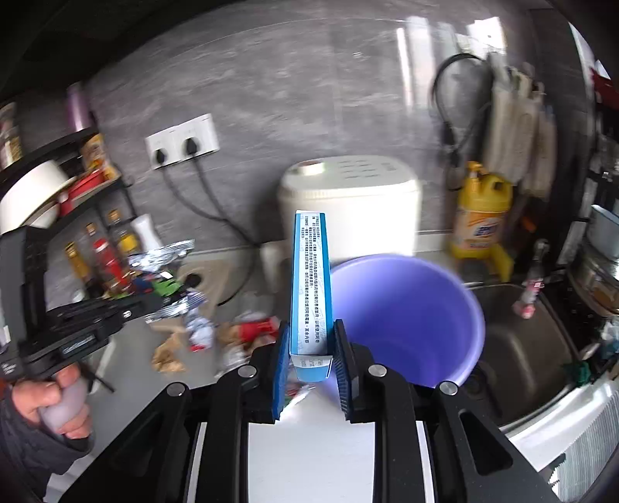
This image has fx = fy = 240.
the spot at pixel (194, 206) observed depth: 0.519 metres
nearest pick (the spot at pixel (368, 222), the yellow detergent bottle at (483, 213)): the spot at pixel (368, 222)
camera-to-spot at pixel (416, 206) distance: 0.289 metres
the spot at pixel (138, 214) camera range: 0.524 metres
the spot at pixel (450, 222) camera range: 0.523 metres
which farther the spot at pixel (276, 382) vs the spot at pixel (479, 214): the spot at pixel (479, 214)
